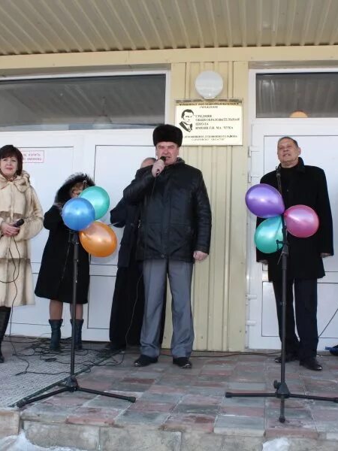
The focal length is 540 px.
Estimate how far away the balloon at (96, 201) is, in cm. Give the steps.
Endpoints: (86, 187), (105, 215)
Actual span ≈ 24.6 cm
Span in the image = sqrt((105 - 86)^2 + (215 - 187)^2) = 34 px
Distance = focal length * actual span / span in the image = 540 * 24.6 / 34 = 390.7 cm
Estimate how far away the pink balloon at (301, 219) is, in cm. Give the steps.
Endpoints: (283, 220), (319, 220)
Actual span ≈ 24.1 cm
Span in the image = 319 - 283 = 36 px
Distance = focal length * actual span / span in the image = 540 * 24.1 / 36 = 361.5 cm
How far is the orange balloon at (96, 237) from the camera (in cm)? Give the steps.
Endpoints: (79, 239), (117, 239)
Actual span ≈ 28.2 cm
Span in the image = 117 - 79 = 38 px
Distance = focal length * actual span / span in the image = 540 * 28.2 / 38 = 400.7 cm
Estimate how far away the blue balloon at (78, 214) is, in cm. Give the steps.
Endpoints: (77, 197), (77, 231)
Actual span ≈ 23.4 cm
Span in the image = 231 - 197 = 34 px
Distance = focal length * actual span / span in the image = 540 * 23.4 / 34 = 371.6 cm
